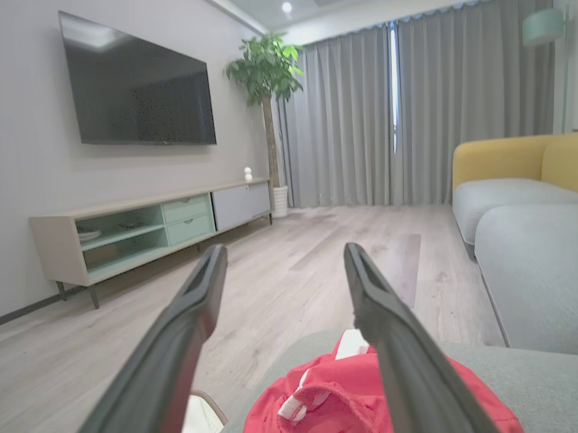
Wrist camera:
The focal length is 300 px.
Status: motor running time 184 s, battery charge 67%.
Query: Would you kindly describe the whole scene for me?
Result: This is a bright living room with a pale wood floor, long grey curtains and a television mounted above a low cabinet. A tall potted plant stands in the corner, and a sofa in yellow and grey is on the right. In the foreground, red and white fabric lies on a grey surface beneath the open gripper fingers.
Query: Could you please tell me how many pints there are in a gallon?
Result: Eight pints
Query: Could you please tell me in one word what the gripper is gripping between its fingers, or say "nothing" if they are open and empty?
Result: Nothing
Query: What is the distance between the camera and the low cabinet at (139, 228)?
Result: 1.81 meters
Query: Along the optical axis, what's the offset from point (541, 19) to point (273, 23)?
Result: 1.18 meters
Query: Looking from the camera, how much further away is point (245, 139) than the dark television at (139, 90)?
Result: 1.28 meters
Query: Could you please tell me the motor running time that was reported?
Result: The reported motor running time is 184 s.
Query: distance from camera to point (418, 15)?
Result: 3.16 meters
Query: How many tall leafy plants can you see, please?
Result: Just one
